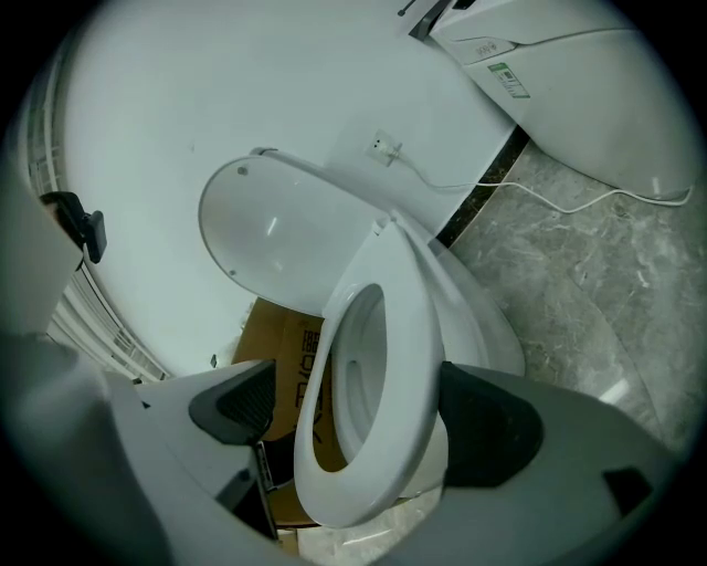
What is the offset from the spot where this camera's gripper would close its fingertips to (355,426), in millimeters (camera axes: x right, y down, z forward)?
(6, 229, 162)

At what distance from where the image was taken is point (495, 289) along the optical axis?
0.418 metres

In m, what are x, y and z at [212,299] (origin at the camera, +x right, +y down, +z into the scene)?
(-0.809, 0.094, 0.773)

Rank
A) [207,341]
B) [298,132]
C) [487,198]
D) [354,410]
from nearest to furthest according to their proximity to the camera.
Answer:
[354,410] → [298,132] → [487,198] → [207,341]

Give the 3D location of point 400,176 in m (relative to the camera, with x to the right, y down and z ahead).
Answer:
(0.140, -0.333, 0.465)

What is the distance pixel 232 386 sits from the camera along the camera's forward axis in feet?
0.158

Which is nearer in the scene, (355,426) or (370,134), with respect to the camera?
(355,426)

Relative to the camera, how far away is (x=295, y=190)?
27.4 cm

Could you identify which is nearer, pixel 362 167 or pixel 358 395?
pixel 358 395

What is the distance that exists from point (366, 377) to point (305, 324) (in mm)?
288

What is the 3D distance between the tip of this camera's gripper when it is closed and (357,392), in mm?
310

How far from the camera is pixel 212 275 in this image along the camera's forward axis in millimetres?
671

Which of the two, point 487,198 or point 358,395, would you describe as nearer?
point 358,395

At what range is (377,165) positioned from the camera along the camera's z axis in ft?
1.455

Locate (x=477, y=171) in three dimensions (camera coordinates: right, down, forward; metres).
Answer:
(0.422, -0.383, 0.441)

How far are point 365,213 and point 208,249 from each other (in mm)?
410

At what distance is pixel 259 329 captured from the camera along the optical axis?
0.465m

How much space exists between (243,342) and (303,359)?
185mm

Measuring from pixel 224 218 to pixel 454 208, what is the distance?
0.705 m

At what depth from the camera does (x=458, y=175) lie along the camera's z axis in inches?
17.91

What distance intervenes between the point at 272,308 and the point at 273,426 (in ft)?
1.175

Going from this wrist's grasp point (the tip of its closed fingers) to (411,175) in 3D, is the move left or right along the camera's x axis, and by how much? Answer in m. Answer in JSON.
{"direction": "right", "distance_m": 0.183}

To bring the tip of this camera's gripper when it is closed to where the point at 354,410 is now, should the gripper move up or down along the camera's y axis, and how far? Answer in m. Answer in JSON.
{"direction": "down", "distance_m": 0.219}

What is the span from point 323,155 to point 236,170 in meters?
0.271

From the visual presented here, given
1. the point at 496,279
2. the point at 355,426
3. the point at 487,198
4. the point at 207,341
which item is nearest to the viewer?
the point at 355,426

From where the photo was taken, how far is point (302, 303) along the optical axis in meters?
0.461

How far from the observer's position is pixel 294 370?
1.438 ft
